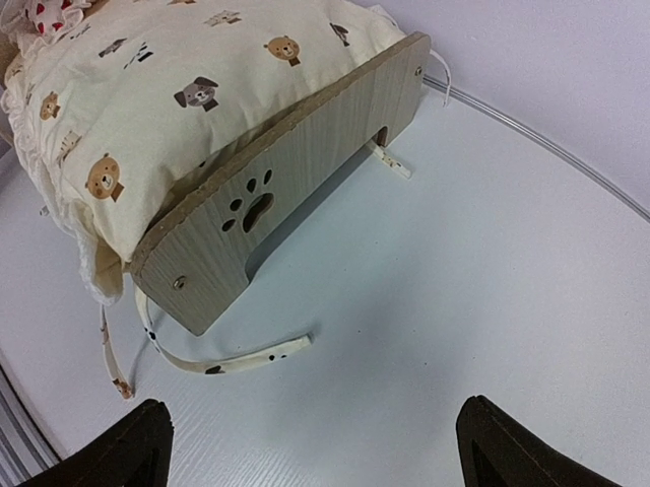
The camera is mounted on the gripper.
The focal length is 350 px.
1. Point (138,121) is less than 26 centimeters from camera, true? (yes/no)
yes
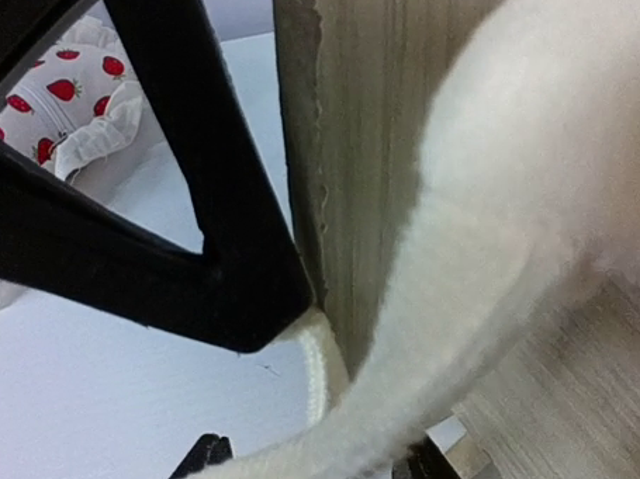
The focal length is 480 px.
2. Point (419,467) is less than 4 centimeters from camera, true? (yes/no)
no
